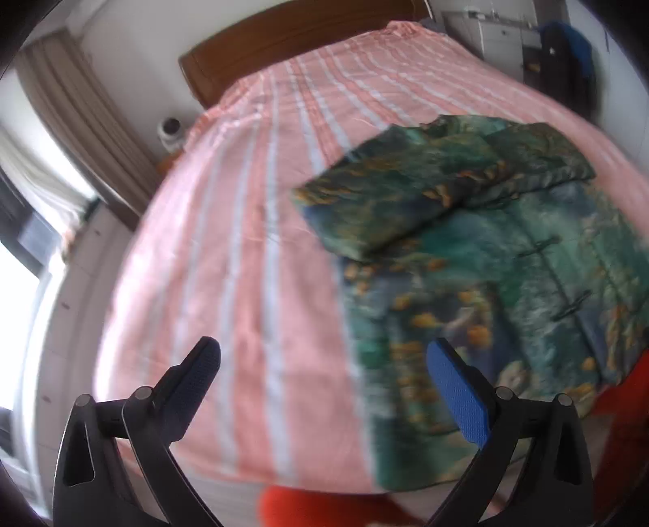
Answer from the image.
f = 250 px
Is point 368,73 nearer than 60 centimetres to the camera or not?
No

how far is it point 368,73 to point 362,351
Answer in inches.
About 49.2 inches

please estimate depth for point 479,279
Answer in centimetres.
About 25.7 centimetres

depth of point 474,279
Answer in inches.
About 10.2 inches

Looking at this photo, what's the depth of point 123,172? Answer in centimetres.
About 144.1 centimetres

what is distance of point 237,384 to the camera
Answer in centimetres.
About 31.1 centimetres

